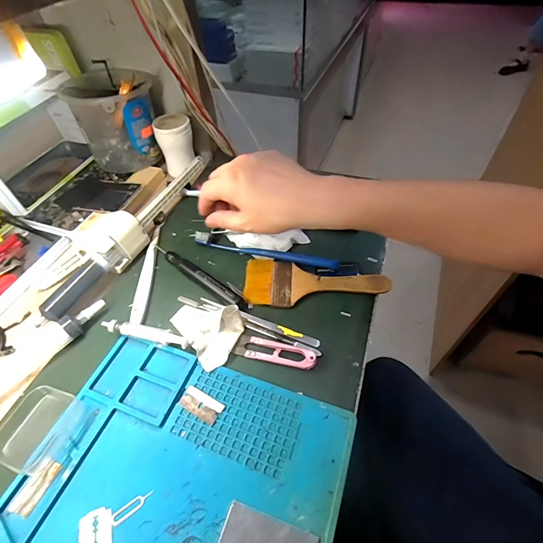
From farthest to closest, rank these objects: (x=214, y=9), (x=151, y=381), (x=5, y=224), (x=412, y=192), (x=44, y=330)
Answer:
(x=214, y=9)
(x=5, y=224)
(x=44, y=330)
(x=151, y=381)
(x=412, y=192)

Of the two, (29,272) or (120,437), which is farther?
(29,272)

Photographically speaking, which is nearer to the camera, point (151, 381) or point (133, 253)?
point (151, 381)

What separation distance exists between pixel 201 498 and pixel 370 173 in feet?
9.093

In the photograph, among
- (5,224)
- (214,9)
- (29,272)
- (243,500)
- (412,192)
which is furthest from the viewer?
(214,9)

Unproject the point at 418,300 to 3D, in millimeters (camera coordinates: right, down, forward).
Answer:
(540, 106, 1192)

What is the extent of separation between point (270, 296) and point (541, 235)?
9.76 inches

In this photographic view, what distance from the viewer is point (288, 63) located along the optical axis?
0.969 m

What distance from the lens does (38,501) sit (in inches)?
10.08

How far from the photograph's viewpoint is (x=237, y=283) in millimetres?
389

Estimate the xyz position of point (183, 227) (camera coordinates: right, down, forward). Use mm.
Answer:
(-124, -63, 458)

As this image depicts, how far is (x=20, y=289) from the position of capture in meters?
0.389

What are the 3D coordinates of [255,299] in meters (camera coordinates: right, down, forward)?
(-0.018, 0.031, 0.364)

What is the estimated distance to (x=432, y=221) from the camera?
0.285 m

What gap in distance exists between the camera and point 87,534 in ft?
0.792

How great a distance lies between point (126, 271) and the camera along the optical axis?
408 millimetres

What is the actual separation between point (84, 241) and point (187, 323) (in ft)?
0.578

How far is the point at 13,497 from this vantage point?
25.9 cm

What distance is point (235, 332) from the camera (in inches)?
13.47

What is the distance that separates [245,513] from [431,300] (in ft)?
3.627

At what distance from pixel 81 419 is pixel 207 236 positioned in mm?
236

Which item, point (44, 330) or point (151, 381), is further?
point (44, 330)

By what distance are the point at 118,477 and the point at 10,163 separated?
55.9 cm
